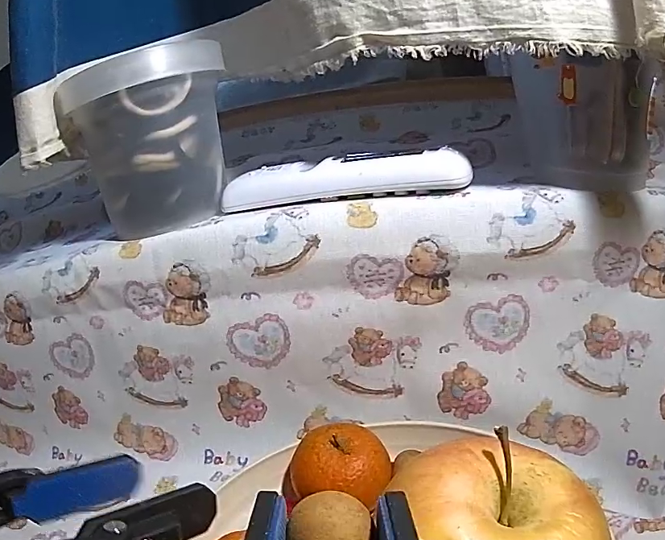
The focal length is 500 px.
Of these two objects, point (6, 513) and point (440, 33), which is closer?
point (6, 513)

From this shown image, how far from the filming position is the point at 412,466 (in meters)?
0.15

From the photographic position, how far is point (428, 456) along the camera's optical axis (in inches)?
6.04

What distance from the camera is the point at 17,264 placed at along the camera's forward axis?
31.5 centimetres

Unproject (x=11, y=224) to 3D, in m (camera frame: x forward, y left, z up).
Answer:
(0.398, 0.300, 0.059)

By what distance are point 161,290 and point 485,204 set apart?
0.602 ft

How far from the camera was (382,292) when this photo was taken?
0.856 ft

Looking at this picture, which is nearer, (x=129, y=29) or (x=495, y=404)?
(x=495, y=404)

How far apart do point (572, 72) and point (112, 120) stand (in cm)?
24.3

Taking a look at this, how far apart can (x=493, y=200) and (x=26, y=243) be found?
1.251 ft

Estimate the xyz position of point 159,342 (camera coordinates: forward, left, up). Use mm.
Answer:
(281, 103, -40)

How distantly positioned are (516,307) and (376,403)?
98 millimetres

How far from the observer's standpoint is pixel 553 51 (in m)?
0.18

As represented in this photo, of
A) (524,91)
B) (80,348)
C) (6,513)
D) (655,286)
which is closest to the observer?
(6,513)

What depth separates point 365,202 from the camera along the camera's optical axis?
0.26 m

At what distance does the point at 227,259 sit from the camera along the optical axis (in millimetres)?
264

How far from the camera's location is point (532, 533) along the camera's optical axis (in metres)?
0.12

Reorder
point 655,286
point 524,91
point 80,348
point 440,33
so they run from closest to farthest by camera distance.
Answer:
point 440,33 → point 655,286 → point 524,91 → point 80,348

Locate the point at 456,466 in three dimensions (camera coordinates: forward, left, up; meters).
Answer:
(0.145, -0.040, -0.061)

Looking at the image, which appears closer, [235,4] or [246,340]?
[246,340]

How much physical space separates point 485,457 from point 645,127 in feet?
0.66

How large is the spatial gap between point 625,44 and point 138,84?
23.6 centimetres

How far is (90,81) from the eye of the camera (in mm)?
236
